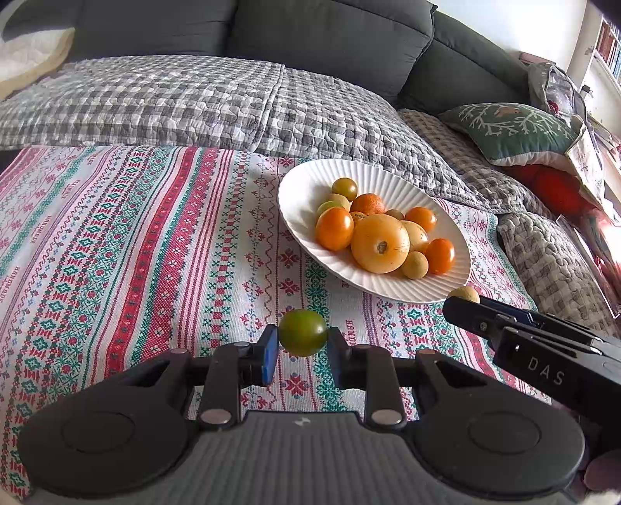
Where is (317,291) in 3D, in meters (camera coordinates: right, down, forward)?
(0.013, 0.022, 0.246)

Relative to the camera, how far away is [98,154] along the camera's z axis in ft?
0.950

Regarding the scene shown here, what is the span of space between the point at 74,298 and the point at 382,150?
42.0 centimetres

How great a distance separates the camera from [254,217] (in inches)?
10.87

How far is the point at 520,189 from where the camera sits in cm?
42.0

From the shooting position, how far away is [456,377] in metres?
0.079

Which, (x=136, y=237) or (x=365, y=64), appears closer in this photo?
(x=136, y=237)

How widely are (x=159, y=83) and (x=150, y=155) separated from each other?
16.0cm

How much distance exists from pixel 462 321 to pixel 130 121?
0.435 meters

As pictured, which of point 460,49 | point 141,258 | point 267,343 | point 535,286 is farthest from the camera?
point 460,49

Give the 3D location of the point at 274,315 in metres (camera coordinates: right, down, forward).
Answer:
(-0.021, 0.038, 0.219)

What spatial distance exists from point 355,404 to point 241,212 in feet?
0.656

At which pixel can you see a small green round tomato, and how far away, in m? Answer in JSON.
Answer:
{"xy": [303, 332], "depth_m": 0.146}

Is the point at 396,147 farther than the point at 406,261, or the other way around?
the point at 396,147

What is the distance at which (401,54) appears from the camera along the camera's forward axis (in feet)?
2.151

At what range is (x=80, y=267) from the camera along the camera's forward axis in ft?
0.622

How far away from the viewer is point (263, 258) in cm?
25.2

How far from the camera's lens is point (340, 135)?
1.265ft
